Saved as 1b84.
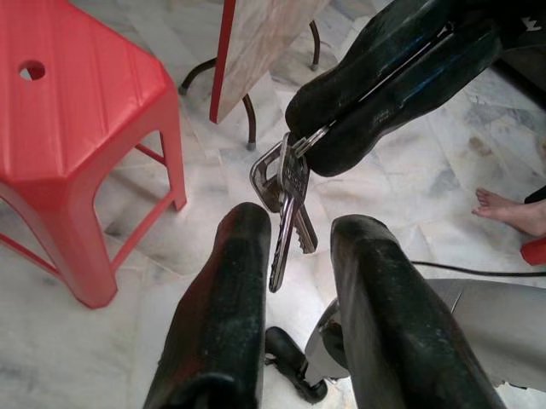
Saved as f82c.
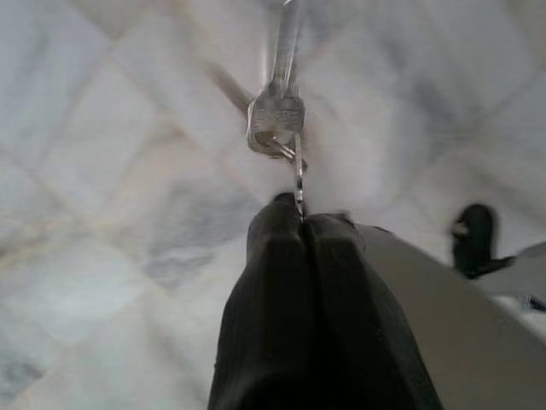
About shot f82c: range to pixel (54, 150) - 636 mm
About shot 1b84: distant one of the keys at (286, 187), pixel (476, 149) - pixel (476, 149)
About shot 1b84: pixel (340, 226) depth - 95 mm
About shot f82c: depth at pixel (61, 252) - 657 mm
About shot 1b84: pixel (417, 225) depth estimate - 1116 mm
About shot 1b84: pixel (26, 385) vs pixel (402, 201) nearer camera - pixel (26, 385)
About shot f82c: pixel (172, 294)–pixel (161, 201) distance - 177 mm
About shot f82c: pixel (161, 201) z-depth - 638 mm
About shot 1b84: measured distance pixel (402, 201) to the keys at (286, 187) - 1108 mm
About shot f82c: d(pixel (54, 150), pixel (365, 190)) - 572 mm
